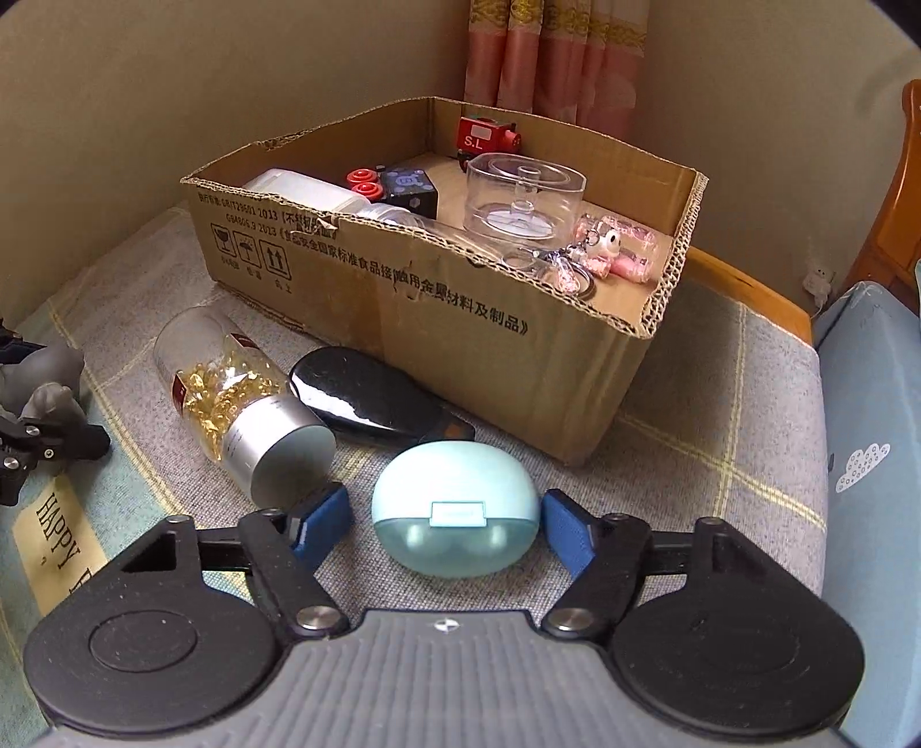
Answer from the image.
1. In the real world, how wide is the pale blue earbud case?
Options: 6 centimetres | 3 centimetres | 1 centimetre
6 centimetres
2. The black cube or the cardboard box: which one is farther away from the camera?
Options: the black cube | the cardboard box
the black cube
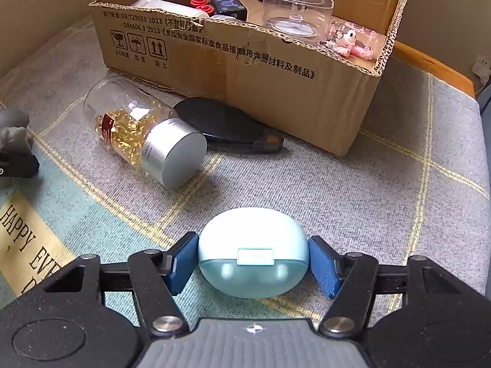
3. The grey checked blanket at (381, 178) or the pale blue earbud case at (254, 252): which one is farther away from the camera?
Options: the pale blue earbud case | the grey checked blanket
the grey checked blanket
